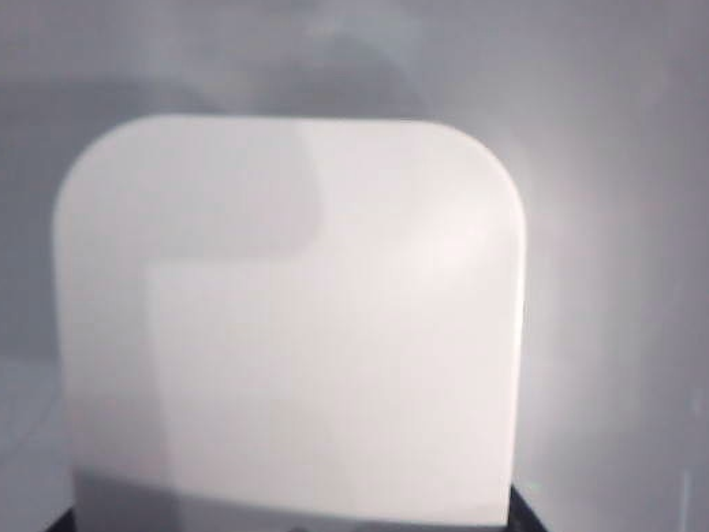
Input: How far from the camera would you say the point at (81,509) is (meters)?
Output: 0.089 m
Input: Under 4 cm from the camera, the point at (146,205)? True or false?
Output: false
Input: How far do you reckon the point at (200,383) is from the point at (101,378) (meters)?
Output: 0.013 m
